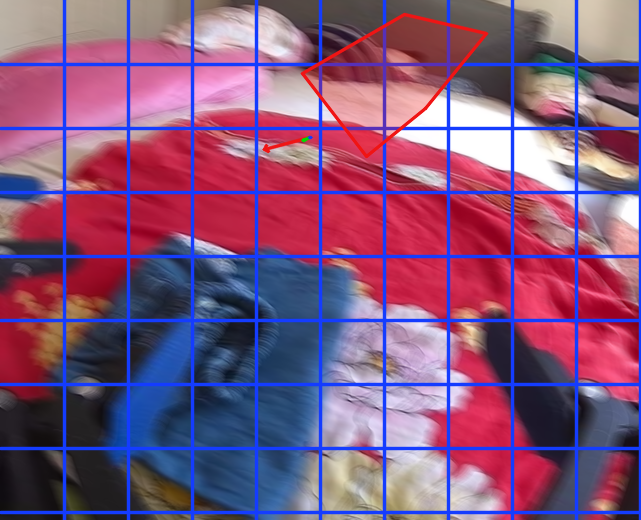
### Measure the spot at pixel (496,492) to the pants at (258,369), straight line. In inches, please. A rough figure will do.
About 8 in.

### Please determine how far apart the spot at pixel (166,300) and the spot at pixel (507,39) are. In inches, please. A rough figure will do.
About 85 in.

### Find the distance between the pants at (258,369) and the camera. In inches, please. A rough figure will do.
About 10 in.

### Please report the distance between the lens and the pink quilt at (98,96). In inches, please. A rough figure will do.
About 26 in.

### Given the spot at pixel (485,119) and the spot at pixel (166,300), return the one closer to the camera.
The spot at pixel (166,300).

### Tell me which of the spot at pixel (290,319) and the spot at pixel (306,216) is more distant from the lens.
The spot at pixel (306,216).

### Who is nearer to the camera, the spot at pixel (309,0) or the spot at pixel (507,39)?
The spot at pixel (507,39).

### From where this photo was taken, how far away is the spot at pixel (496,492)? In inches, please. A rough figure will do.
About 7 in.

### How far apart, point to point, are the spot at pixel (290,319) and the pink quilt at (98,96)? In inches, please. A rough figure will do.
About 31 in.

